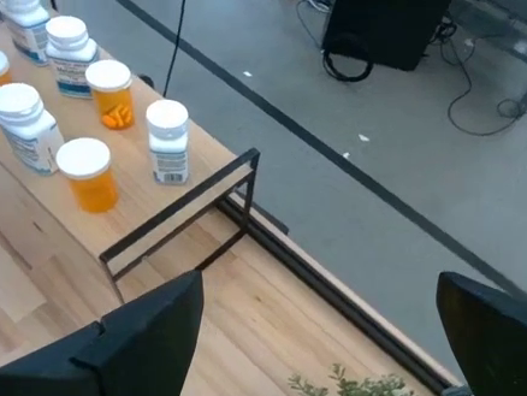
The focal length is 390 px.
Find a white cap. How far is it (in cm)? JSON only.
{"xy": [83, 157], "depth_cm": 35.5}
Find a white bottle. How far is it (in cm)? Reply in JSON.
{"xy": [24, 120], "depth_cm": 35.7}
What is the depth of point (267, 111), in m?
2.004
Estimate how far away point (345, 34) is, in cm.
223.6
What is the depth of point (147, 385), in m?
0.074
